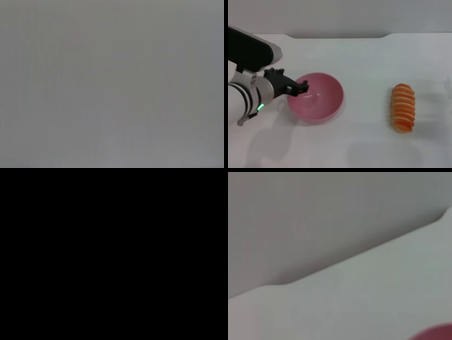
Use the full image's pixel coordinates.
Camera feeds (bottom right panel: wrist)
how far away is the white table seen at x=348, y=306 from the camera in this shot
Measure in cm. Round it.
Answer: It's 41 cm away.
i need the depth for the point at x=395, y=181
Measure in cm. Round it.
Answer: It's about 43 cm away.
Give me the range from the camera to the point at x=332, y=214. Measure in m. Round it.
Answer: It's roughly 0.42 m from the lens.
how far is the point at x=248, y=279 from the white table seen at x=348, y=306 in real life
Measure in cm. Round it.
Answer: Close to 17 cm.
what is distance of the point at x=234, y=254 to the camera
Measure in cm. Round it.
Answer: About 39 cm.
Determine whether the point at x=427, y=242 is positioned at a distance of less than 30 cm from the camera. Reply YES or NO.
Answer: NO.
